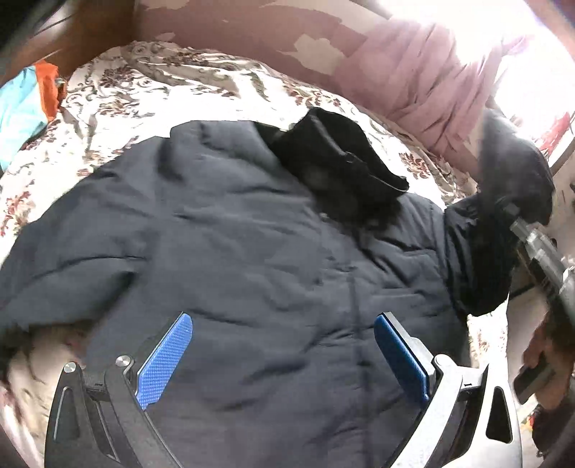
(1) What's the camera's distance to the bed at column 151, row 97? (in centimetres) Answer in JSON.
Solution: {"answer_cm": 40.9}
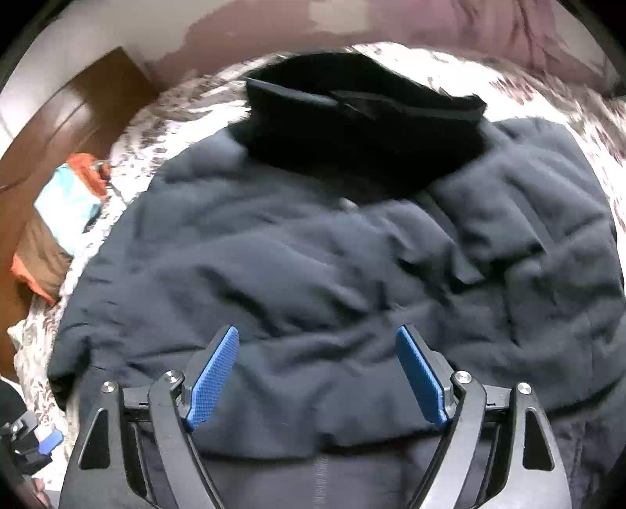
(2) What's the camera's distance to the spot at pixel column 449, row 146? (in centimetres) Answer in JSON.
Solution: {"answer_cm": 16.0}
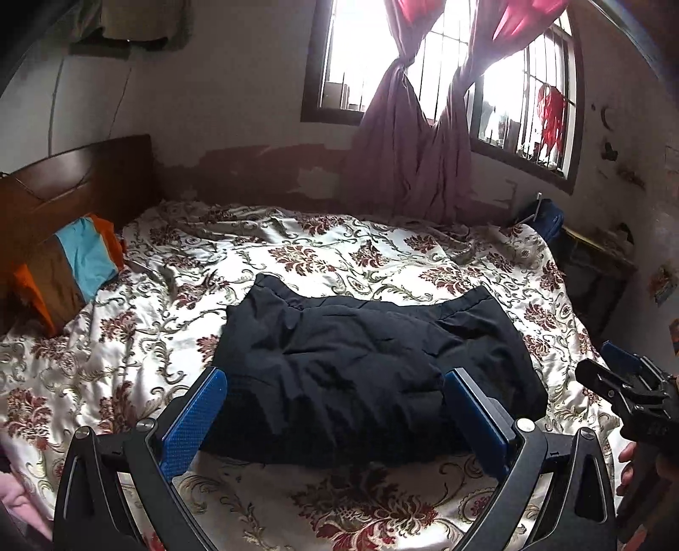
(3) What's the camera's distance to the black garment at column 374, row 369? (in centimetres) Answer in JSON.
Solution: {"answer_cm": 31.9}
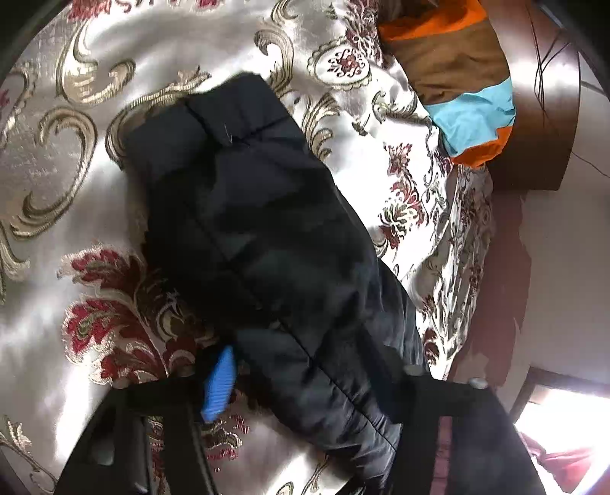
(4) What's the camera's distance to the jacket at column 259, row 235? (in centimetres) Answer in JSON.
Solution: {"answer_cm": 10.1}
